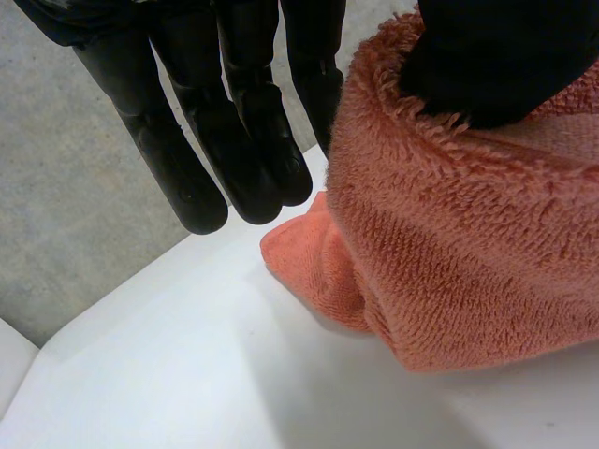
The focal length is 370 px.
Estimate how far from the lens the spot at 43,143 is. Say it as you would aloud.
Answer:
five hundred thirty-eight millimetres
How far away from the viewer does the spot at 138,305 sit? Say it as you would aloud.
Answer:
four hundred ninety-one millimetres
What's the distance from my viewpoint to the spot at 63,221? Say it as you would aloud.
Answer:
five hundred seventy-two millimetres
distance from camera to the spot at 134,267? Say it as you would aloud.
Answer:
six hundred twenty-five millimetres
